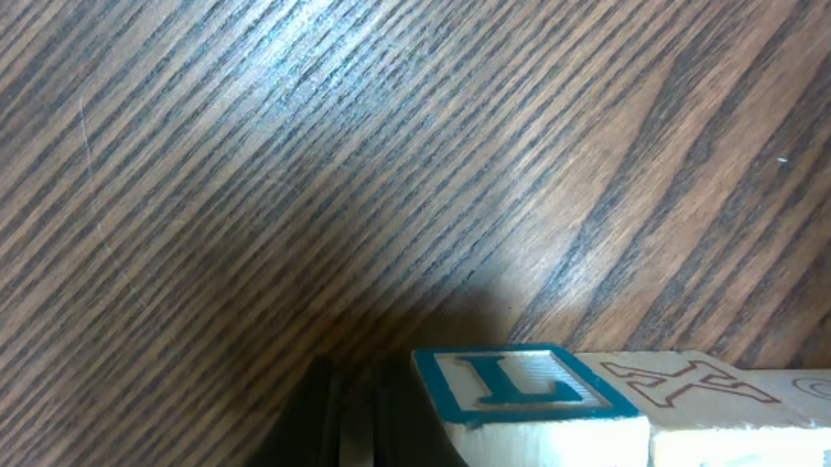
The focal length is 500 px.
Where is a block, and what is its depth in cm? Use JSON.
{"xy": [528, 411], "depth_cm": 7.2}
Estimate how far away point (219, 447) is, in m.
0.10
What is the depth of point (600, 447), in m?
0.07
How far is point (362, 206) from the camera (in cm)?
9.5
